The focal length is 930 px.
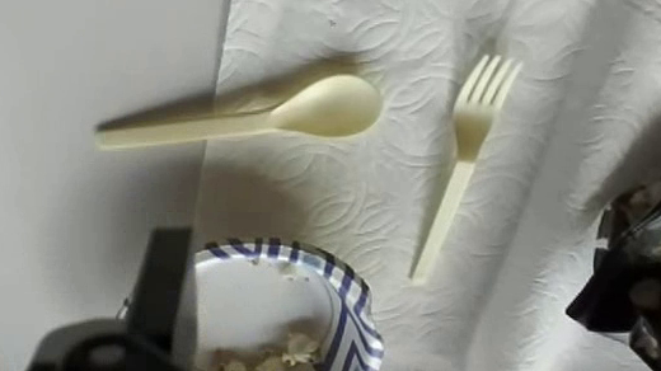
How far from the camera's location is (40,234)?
49.9cm

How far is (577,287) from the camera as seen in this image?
523 mm

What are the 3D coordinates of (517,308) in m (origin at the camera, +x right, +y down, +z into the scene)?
(0.104, 0.068, 0.530)

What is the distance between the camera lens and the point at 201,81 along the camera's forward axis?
0.460 meters

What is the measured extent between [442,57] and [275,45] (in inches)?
3.33

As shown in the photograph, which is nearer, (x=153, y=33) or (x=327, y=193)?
(x=153, y=33)

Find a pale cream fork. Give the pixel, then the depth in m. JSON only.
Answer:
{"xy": [472, 123], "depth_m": 0.485}

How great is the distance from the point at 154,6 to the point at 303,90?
0.083 metres

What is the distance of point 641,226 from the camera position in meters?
0.493

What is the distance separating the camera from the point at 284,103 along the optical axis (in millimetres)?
461

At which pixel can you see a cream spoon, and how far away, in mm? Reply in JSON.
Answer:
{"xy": [333, 107], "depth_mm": 468}

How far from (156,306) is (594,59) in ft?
1.269

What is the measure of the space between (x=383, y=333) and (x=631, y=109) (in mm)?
193

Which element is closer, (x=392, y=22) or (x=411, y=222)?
(x=392, y=22)

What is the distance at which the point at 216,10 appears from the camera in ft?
1.449

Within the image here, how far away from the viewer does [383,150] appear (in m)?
0.492

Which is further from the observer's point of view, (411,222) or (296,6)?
(411,222)

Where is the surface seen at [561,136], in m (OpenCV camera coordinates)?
(0.119, -0.026, 0.492)

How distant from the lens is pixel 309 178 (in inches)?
19.50
